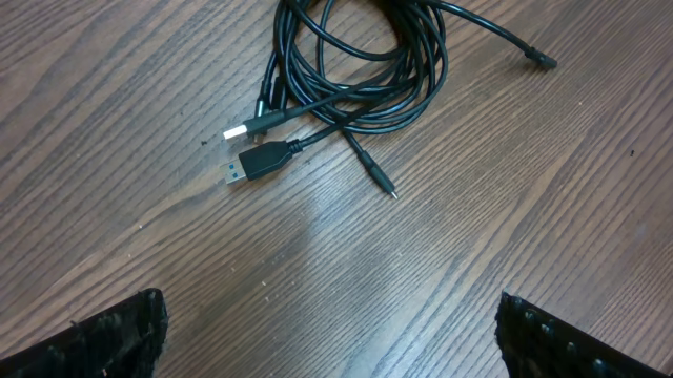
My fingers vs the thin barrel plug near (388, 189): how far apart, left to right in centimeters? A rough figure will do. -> Right: 4 centimeters
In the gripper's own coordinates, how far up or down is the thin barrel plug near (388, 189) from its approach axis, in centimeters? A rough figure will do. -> Down: 3 centimeters
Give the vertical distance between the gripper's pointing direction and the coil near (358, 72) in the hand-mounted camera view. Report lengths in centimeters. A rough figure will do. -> Up: 4 centimeters
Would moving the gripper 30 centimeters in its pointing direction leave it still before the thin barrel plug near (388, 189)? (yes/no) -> No
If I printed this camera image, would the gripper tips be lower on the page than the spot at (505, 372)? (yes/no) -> No
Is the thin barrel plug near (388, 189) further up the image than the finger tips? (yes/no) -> Yes
